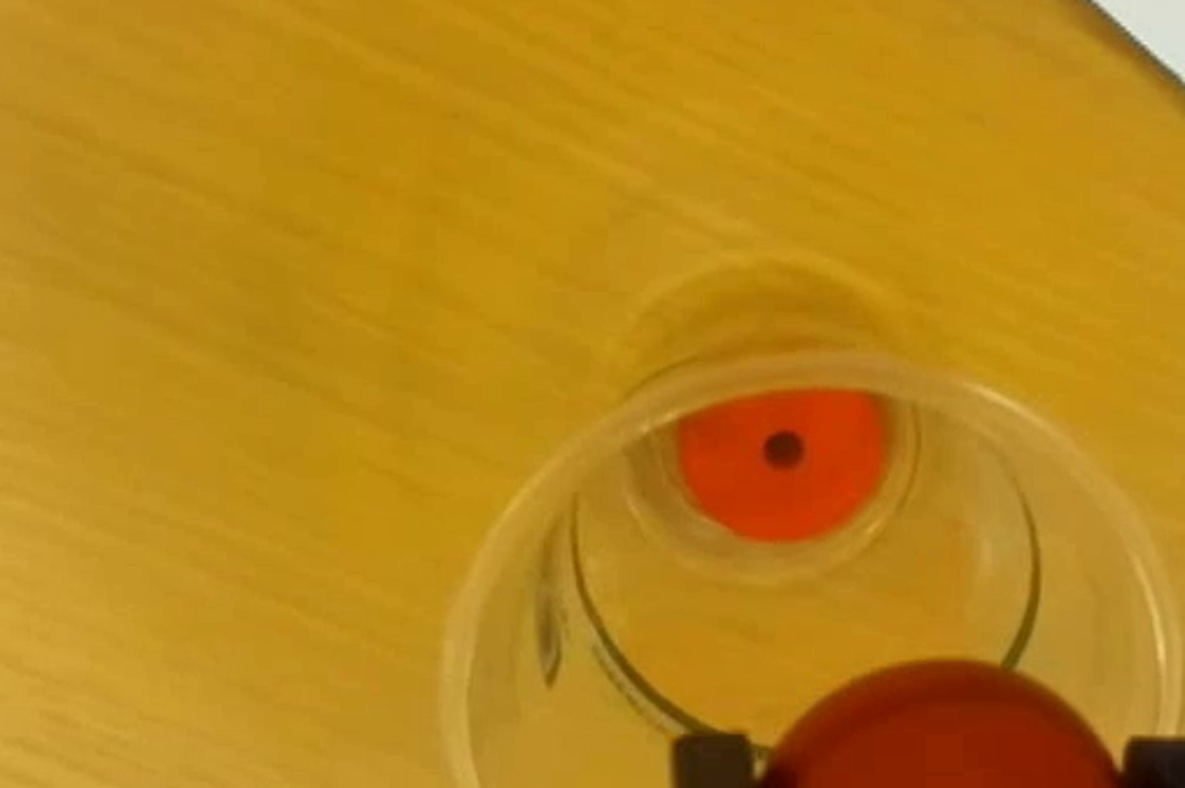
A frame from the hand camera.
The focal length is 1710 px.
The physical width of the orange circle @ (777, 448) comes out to 3.6 cm.
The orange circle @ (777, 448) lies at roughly 29.5 cm from the camera.
